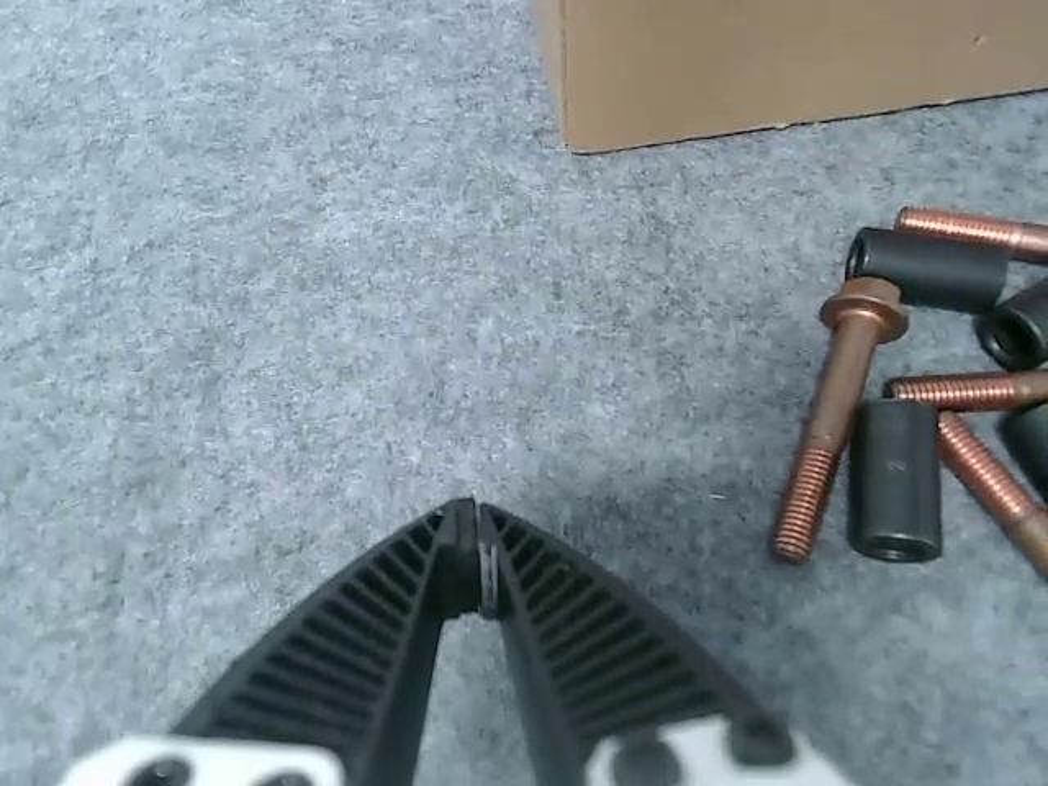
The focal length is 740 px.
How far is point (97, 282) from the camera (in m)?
0.22
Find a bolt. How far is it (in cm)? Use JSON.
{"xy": [835, 418], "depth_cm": 17.6}
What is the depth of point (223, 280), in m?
0.22
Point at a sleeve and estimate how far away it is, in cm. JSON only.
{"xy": [899, 478], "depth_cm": 16.3}
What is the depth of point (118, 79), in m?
0.26
